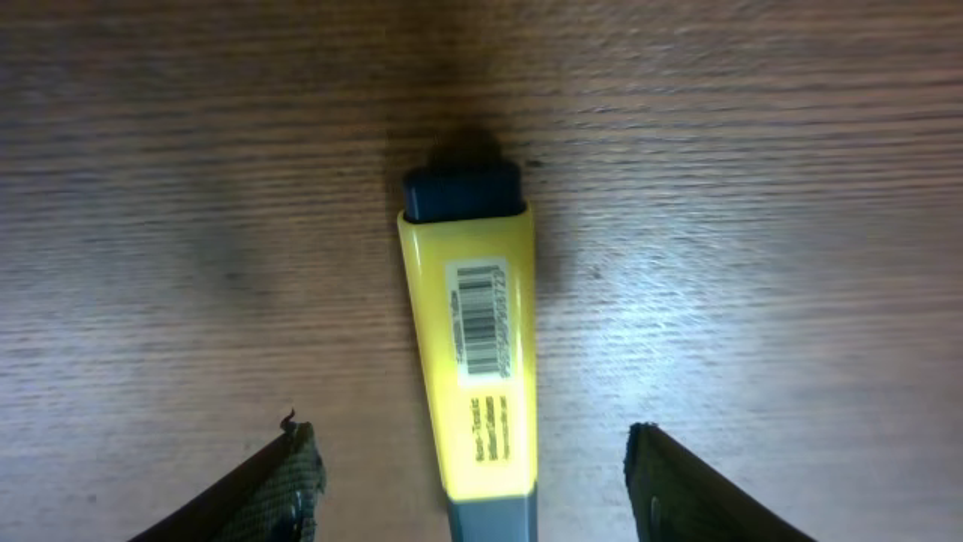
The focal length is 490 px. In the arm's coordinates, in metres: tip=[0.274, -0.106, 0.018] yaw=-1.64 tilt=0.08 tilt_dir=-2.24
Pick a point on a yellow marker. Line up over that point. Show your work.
Yellow marker: pixel (480, 375)
Spot straight below the gripper: (472, 396)
Gap right in the image ≈ 0.003 m
Gap up in the image ≈ 0.005 m
Image right, in the arm's axes = (cos(yaw), sin(yaw)) = (cos(-1.64), sin(-1.64)) = (-0.069, -0.998)
Image up, in the arm's axes = (-sin(yaw), cos(yaw)) = (0.998, -0.069)
Move = gap right · image right + gap up · image up = 0.003 · (-0.069, -0.998) + 0.005 · (0.998, -0.069) = (0.005, -0.003) m
Goal = tip + move = (0.274, -0.106) + (0.005, -0.003) = (0.279, -0.109) m
Distance to move = √(0.005² + (-0.003)²) = 0.006 m
Lined up already (within 0.02 m)? 0.006 < 0.02, so yes
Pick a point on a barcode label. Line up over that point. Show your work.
Barcode label: pixel (482, 319)
Spot straight below the gripper: (472, 396)
Gap right in the image ≈ 0.003 m
Gap up in the image ≈ 0.020 m
Image right, in the arm's axes = (cos(yaw), sin(yaw)) = (cos(-1.64), sin(-1.64)) = (-0.069, -0.998)
Image up, in the arm's axes = (-sin(yaw), cos(yaw)) = (0.998, -0.069)
Move = gap right · image right + gap up · image up = 0.003 · (-0.069, -0.998) + 0.020 · (0.998, -0.069) = (0.020, -0.004) m
Goal = tip + move = (0.274, -0.106) + (0.020, -0.004) = (0.294, -0.110) m
Distance to move = √(0.020² + (-0.004)²) = 0.02040 m
Lined up already (within 0.02 m)? 0.02040 ≥ 0.02, so no
